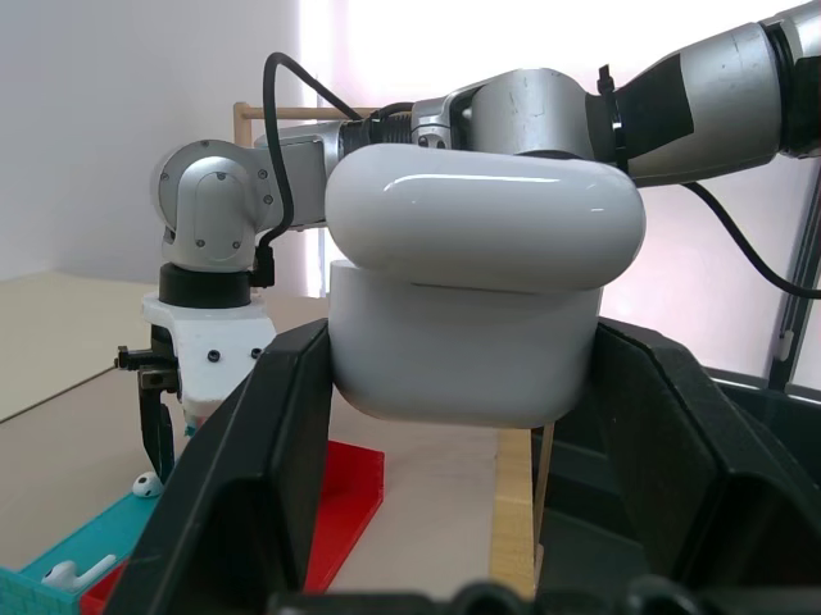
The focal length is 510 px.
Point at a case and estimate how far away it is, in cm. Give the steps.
Pixel: (481, 294)
Opposite edges: (465, 425), (490, 153)
Apparent size = sqrt((490 - 465)**2 + (425 - 153)**2) = 273 px
Actual size ~ 4.9 cm
Distance from the camera = focal length * actual size / apparent size = 510 * 4.9 / 273 = 9.2 cm
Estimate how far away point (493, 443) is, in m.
0.38
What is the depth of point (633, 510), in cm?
7.7
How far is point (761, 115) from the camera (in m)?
0.23
